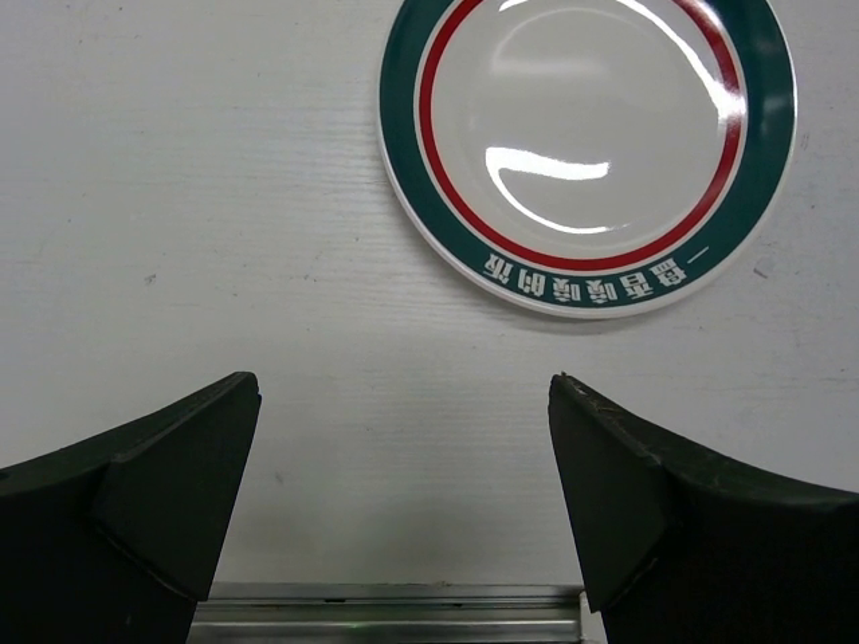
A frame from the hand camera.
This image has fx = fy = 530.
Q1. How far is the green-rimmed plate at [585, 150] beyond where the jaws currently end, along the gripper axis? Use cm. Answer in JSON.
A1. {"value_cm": 12.7}

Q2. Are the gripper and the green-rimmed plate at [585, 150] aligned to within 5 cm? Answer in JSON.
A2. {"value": false}

